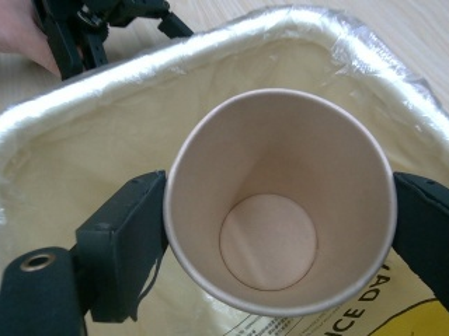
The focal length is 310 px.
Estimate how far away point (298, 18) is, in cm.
13.4
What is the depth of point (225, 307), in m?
0.213
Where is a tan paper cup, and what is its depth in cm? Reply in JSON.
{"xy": [281, 195], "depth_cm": 17.1}
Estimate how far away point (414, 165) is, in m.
0.129
